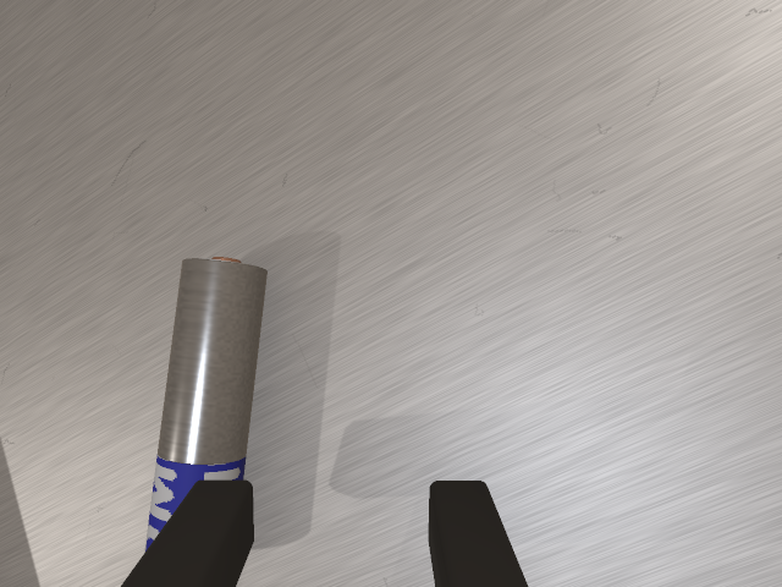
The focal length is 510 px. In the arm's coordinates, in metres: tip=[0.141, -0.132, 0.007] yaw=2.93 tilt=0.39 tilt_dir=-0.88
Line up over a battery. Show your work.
Battery: at (208, 380)
Where the gripper would land: (359, 496)
Offset right in the image: about -0.027 m
Offset up in the image: about 0.025 m
Image right, in the arm's axes = (cos(yaw), sin(yaw)) = (cos(2.93), sin(2.93)) = (-0.978, 0.210)
Image up, in the arm's axes = (-sin(yaw), cos(yaw)) = (-0.210, -0.978)
Move = offset right * image right + offset up * image up = -0.027 * (-0.978, 0.210) + 0.025 * (-0.210, -0.978) = (0.021, -0.030) m
New position = tip + move = (0.141, -0.132) + (0.021, -0.030) = (0.162, -0.162) m
Length of the move = sqrt(0.021^2 + (-0.030)^2) = 0.037 m
Lined up already (within 0.02 m)? 0.037 >= 0.02, so no
